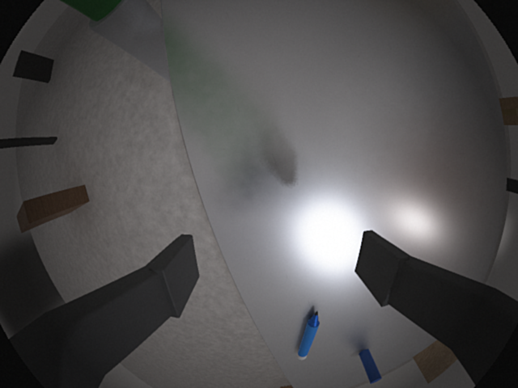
**Pixel [245, 261] further away than pixel [204, 114]? (Y/N)**
Y

**Estimate the distance between the camera and the cylinder located at [368, 362]. Report lengths in metres.**
0.174m

**I'm wondering how far the marker located at [308, 337] is from the cylinder located at [368, 362]. Report lengths in metres.**
0.179m

**Distance of the marker located at [308, 337] from the lens? Report lengths in metres.**
0.171m

**Looking at this photo, what's the depth of pixel [163, 176]? Report lengths in metres.**
1.006m

**Quick sanity check: pixel [406, 171] more than 0.057m out from the camera? (Y/N)**
Y

**More than 0.064m between the camera and pixel [202, 39]? (Y/N)**
Y

**Tell me how far into the scene pixel [298, 53] sits, measured from the camera. Report lengths in metres.**
0.124m

